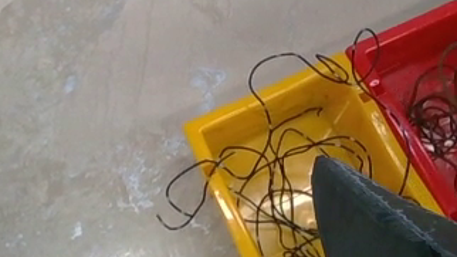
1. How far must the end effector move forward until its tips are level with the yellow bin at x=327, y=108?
17.5 cm
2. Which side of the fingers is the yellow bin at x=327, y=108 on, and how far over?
right 11.9 cm
